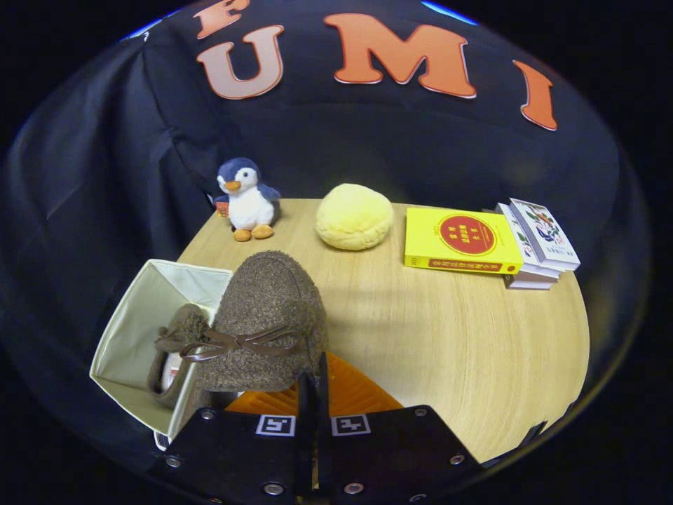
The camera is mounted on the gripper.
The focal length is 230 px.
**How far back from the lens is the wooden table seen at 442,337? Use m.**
Approximately 0.351 m.

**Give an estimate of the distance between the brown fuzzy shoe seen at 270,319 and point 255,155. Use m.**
Approximately 0.727 m.

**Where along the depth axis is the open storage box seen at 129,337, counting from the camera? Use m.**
Approximately 0.230 m.

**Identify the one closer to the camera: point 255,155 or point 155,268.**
Point 155,268.

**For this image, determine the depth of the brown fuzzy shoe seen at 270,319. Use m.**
Approximately 0.134 m.

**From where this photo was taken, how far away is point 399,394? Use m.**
Approximately 0.288 m.

